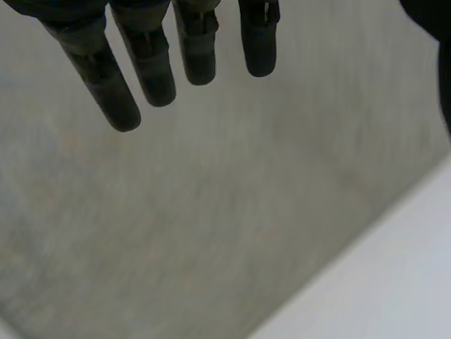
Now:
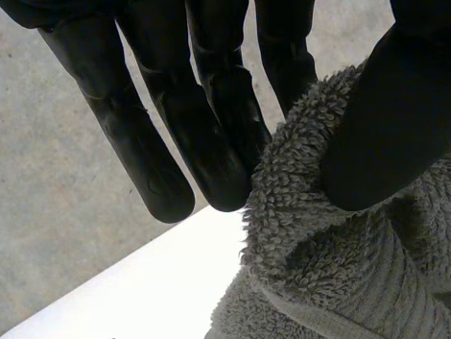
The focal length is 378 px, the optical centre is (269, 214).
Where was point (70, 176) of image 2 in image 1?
[193, 259]
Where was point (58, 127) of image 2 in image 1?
[177, 213]
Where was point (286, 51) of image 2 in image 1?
moved
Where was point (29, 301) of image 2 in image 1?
out of view
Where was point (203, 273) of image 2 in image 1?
out of view
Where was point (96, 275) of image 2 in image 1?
out of view
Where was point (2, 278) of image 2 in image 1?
out of view
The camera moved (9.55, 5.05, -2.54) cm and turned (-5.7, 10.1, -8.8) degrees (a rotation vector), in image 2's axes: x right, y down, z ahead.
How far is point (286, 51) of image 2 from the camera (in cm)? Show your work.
Same point in image 1: it moved, so can't triangulate
Depth by eye ≈ 14.6 cm
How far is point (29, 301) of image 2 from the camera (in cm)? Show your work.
Same point in image 1: out of view, so can't triangulate
Depth by eye ≈ 66.6 cm
